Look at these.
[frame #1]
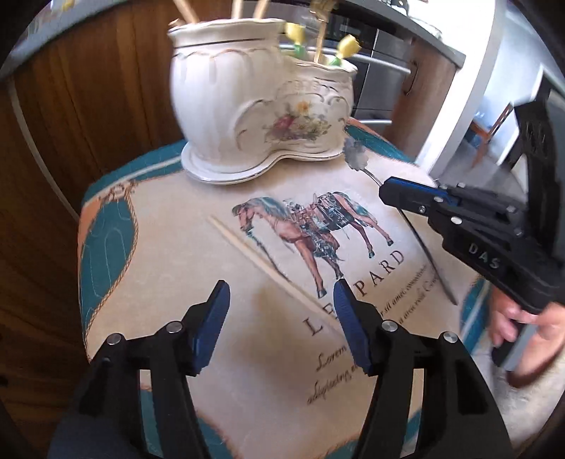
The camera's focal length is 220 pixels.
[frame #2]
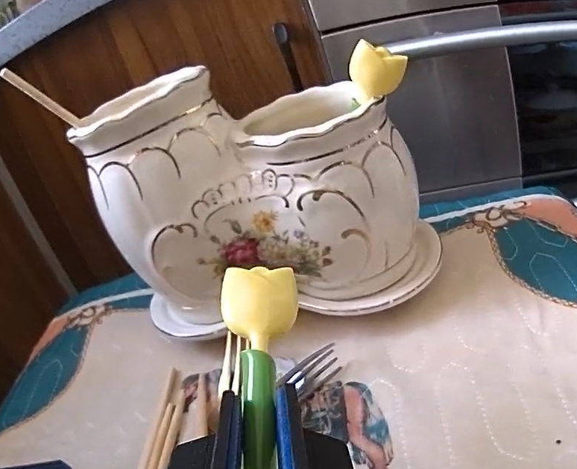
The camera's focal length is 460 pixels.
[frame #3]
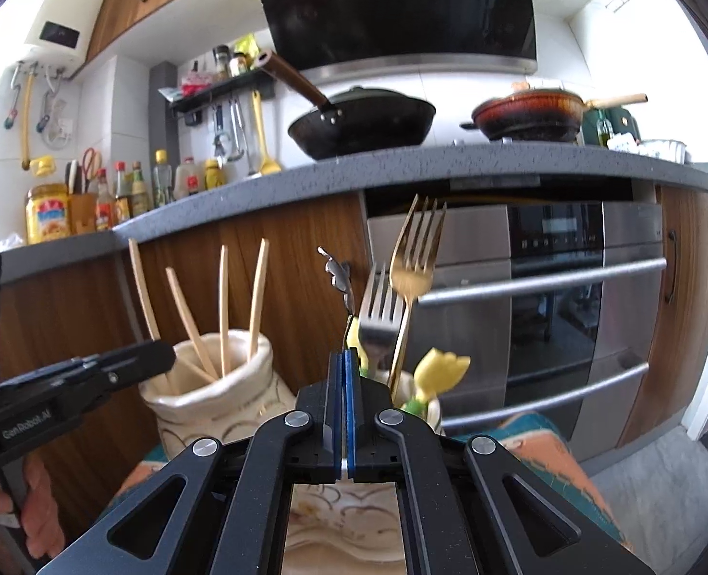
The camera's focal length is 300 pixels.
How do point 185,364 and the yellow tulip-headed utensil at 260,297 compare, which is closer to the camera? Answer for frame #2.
the yellow tulip-headed utensil at 260,297

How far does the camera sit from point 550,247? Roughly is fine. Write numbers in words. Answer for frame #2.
twenty-five centimetres

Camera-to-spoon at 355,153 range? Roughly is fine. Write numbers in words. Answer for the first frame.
fifteen centimetres

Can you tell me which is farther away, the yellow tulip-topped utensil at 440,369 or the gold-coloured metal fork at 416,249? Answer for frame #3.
the gold-coloured metal fork

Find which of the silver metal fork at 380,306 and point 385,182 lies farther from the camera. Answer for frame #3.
point 385,182

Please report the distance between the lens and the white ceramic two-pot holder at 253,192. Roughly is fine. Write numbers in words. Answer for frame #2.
twenty-two centimetres

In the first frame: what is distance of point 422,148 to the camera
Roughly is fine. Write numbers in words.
ninety-five centimetres

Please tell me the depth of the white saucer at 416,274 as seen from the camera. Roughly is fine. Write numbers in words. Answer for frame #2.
twenty-four centimetres

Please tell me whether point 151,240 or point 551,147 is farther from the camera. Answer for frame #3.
point 151,240

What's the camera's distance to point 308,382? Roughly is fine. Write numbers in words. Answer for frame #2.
twenty-three centimetres

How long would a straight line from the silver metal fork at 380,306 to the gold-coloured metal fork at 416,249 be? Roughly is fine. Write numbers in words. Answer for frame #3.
four centimetres

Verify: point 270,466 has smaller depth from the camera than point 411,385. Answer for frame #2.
yes

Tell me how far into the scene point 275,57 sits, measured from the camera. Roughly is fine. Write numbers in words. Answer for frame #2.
forty-eight centimetres

